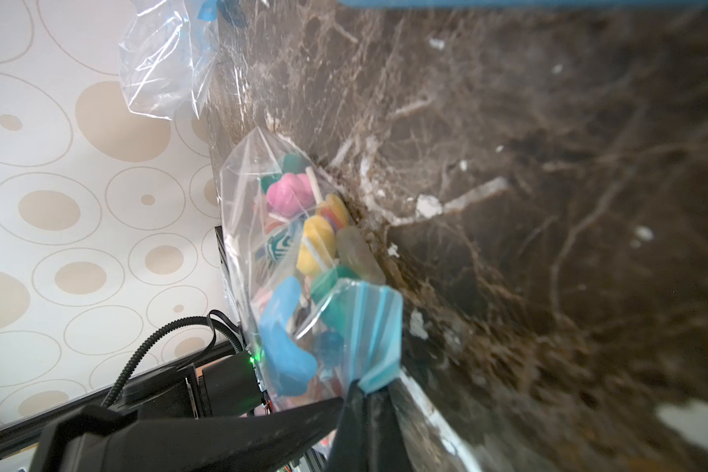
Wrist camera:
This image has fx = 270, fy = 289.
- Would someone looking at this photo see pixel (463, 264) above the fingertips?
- Yes.
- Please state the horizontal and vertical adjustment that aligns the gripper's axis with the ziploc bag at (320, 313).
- Move the gripper 0.7 inches left and 0.9 inches up.
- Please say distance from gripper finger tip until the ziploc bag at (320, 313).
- My estimate: 1.2 inches.
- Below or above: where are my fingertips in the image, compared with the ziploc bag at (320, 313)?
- In the image, the fingertips are below the ziploc bag at (320, 313).
